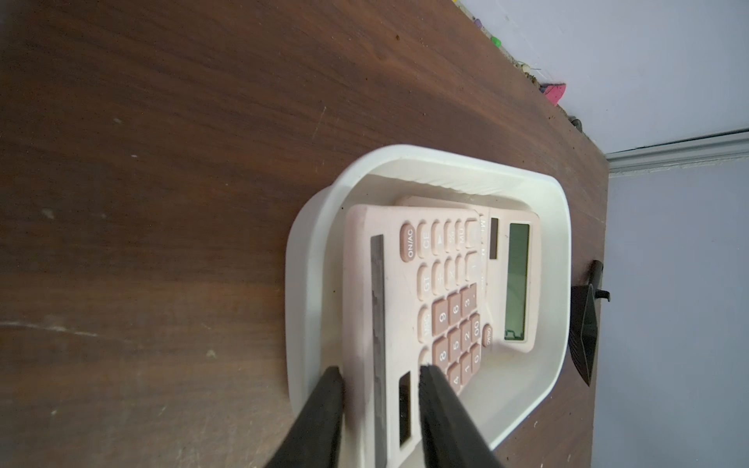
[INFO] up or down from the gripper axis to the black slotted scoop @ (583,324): down
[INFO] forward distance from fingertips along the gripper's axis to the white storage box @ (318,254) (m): 0.016
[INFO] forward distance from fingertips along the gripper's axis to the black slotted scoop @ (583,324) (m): 0.229
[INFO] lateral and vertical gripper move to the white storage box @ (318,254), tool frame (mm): left by 20, up by 40
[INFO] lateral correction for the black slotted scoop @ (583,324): right
